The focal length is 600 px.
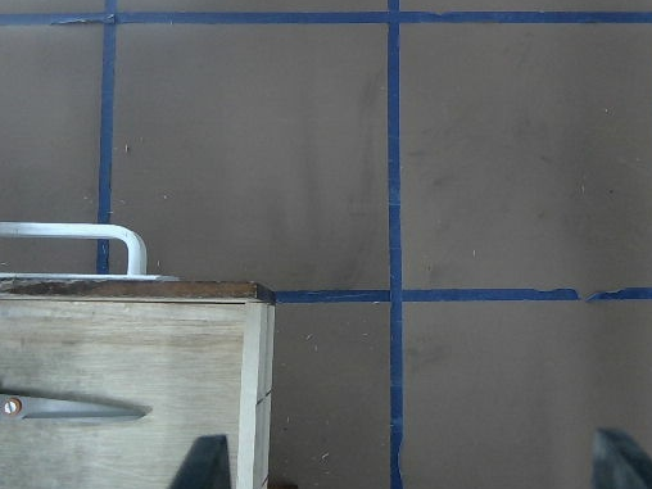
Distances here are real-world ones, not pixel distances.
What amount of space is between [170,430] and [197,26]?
1.080 ft

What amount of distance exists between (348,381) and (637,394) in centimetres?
24.1

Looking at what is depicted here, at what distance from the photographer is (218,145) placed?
0.506 meters

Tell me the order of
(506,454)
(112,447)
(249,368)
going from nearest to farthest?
(249,368), (112,447), (506,454)

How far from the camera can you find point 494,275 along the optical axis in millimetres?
493

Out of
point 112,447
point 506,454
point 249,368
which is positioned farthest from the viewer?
point 506,454

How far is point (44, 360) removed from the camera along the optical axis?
38.4 cm

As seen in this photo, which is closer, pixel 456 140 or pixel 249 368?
pixel 249 368

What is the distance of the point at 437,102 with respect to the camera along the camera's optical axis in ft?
1.640

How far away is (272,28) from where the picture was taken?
50.7cm

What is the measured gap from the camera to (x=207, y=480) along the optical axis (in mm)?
130

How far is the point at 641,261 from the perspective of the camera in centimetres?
48.9

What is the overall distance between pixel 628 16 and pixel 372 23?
22.2cm

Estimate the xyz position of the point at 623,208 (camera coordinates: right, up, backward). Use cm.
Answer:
(25.2, 3.0, -49.1)

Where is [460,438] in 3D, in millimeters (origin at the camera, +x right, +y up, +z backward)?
(111, -160, -489)

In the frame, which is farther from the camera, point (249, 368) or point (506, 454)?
point (506, 454)

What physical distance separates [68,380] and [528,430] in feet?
1.149

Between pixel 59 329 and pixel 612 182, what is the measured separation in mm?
437

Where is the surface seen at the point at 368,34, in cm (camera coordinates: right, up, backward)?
(3.7, 18.0, -50.4)

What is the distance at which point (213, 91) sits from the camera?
50.7 centimetres

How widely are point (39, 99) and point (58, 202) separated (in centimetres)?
8.9

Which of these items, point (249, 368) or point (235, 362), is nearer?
point (249, 368)

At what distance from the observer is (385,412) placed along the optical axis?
492 mm
